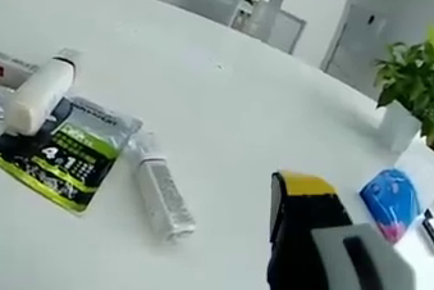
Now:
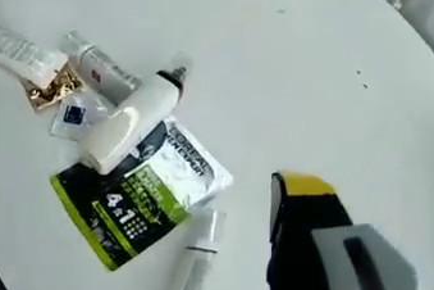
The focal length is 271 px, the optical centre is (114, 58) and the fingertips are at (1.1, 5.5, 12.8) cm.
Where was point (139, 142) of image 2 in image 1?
[52, 111]
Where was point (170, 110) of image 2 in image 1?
[68, 89]
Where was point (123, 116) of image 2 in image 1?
[36, 83]
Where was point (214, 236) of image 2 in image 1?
[153, 150]
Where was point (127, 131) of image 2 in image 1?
[42, 97]
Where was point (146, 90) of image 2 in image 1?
[44, 72]
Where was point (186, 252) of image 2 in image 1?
[139, 169]
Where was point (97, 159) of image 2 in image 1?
[30, 113]
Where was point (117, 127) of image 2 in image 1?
[35, 93]
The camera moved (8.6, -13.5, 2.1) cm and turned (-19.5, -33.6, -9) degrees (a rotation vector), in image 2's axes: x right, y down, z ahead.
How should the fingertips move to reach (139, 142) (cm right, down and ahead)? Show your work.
Match in image 1: (52, 111)
Lens distortion: small
With the camera's turn undone = (52, 111) rotated by (19.5, 33.6, 9) degrees = (217, 18)
Disparity in y = 18 - 142 = -124 px
Pixels from centre = 18 - 58 = -40 px
Depth = (focal length * move down - pixels from centre * move ahead) / disparity = (271 * (-13.5) - (-40) * 2.1) / (-124) = (-3658.5 - (-84)) / (-124) = -3574.5 / (-124) = 28.8 cm
Right of the camera ≈ 2.8 cm
Down from the camera ≈ 9.3 cm
From the fingertips = (right, down, depth) - fingertips = (2.8, 9.3, 28.8) - (1.1, 5.5, 12.8) = (1.7, 3.8, 16.0) cm
If I closed now, would that point be between the fingertips? no
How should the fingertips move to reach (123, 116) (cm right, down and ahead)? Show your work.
Match in image 1: (36, 83)
Lens distortion: small
With the camera's turn undone = (36, 83) rotated by (19.5, 33.6, 9) degrees = (206, -13)
Disparity in y = -13 - 116 = -129 px
Pixels from centre = -13 - 58 = -71 px
Depth = (focal length * move down - pixels from centre * move ahead) / disparity = (271 * (-13.5) - (-71) * 2.1) / (-129) = (-3658.5 - (-149.1)) / (-129) = -3509.4 / (-129) = 27.2 cm
Right of the camera = (x - centre x) * depth / focal length = (123 - 114) * 27.2 / 271 = 0.9 cm
Down from the camera = (y - centre y) * depth / focal length = (116 - 58) * 27.2 / 271 = 5.8 cm
From the fingertips = (right, down, depth) - fingertips = (0.9, 5.8, 27.2) - (1.1, 5.5, 12.8) = (-0.2, 0.3, 14.4) cm
If I closed now, would that point be between the fingertips? no
